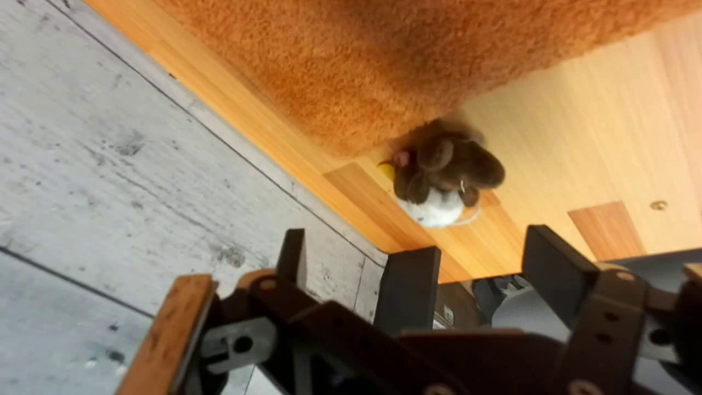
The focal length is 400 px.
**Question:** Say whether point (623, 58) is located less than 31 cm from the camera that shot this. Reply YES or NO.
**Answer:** YES

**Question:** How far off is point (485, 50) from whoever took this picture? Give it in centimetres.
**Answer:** 17.3

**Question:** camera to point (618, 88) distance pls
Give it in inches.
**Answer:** 7.0

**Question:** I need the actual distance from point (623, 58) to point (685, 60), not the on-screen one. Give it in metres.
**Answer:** 0.023

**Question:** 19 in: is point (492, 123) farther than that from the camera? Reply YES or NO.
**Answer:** NO

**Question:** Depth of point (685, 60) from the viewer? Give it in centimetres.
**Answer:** 16.3

